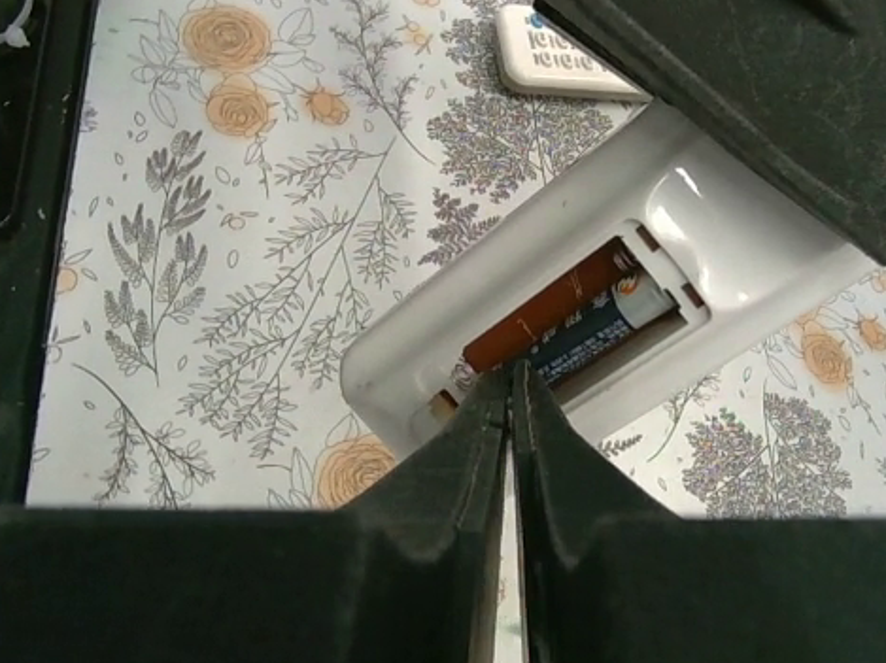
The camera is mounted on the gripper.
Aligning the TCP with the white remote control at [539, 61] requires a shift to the right.
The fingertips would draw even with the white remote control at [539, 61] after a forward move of 24 centimetres.
